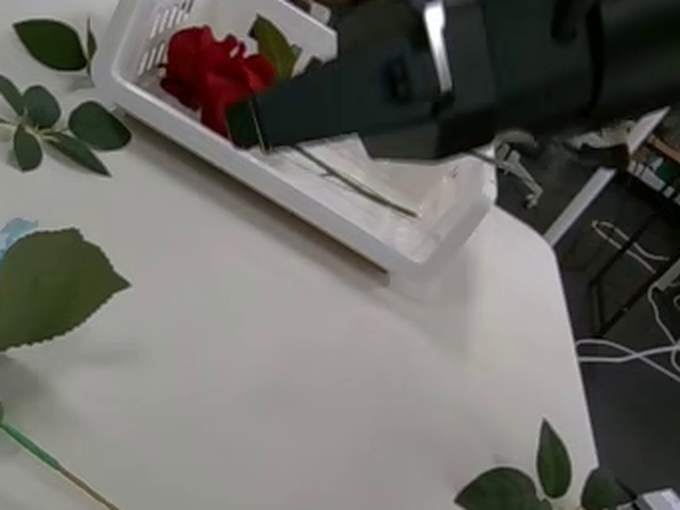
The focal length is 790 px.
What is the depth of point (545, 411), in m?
0.706
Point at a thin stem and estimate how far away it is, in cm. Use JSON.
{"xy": [17, 435], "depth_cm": 39.2}
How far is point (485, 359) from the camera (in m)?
0.723
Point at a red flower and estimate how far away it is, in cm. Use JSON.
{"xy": [201, 71], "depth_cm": 76.2}
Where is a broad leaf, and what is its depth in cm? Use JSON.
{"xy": [37, 289], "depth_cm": 36.6}
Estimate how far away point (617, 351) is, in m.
3.215
